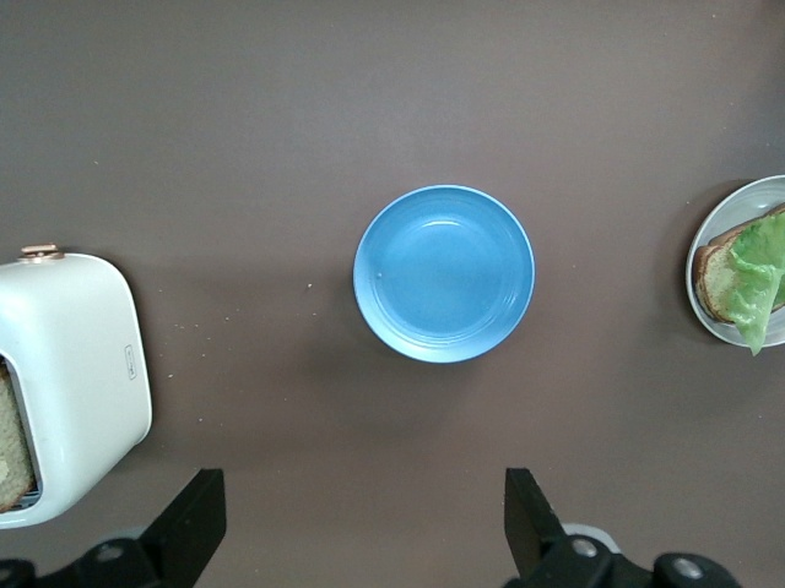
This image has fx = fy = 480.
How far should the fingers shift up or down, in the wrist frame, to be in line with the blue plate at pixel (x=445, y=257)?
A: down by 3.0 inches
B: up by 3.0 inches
B
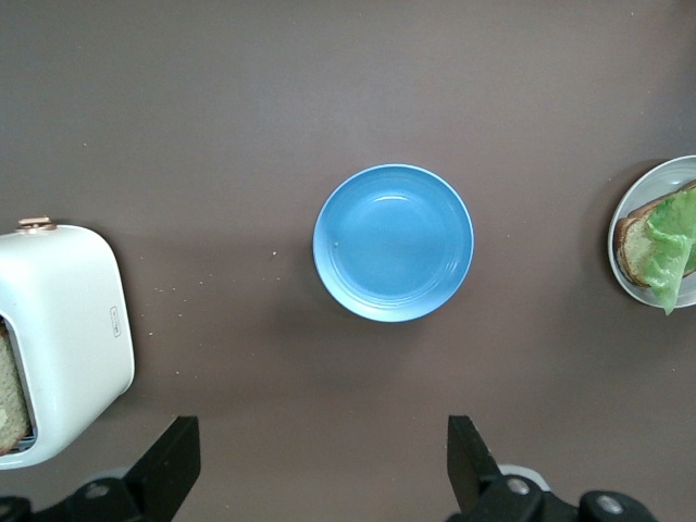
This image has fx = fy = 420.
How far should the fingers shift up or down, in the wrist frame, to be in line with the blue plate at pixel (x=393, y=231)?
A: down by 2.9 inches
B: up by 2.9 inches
B
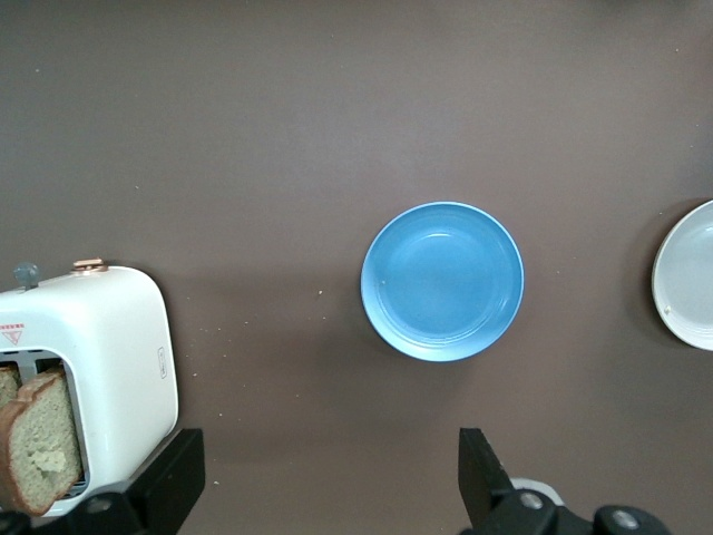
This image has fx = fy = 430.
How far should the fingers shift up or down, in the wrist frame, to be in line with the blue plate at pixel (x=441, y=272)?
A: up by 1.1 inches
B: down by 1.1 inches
A
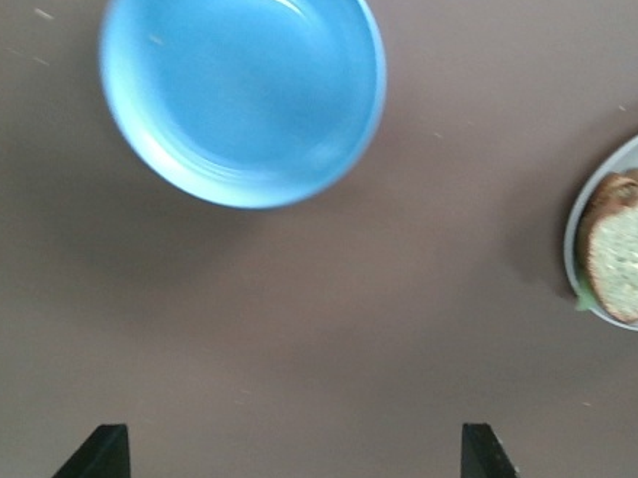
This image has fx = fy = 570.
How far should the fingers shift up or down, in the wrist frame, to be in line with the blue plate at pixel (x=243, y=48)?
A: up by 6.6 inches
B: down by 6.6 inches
A
